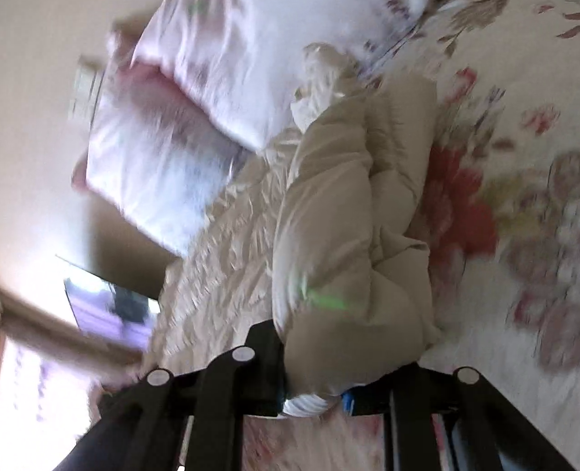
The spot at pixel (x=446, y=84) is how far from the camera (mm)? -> 181mm
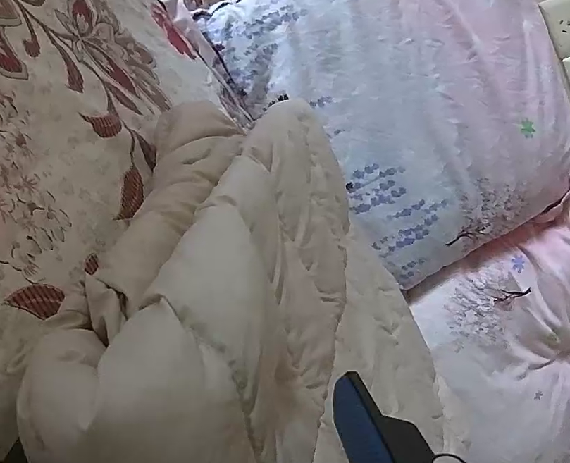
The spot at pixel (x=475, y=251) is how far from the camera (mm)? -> 521mm
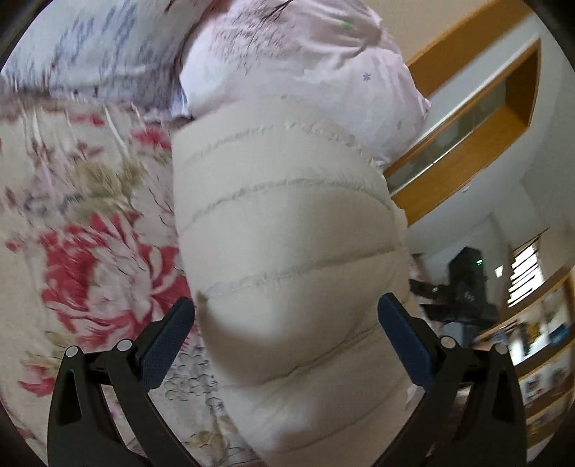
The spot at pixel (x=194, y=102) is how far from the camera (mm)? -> 218mm
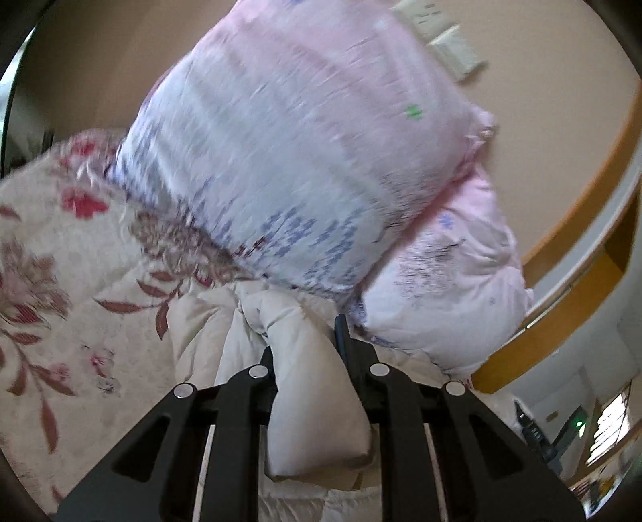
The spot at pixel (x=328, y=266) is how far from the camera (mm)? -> 303mm
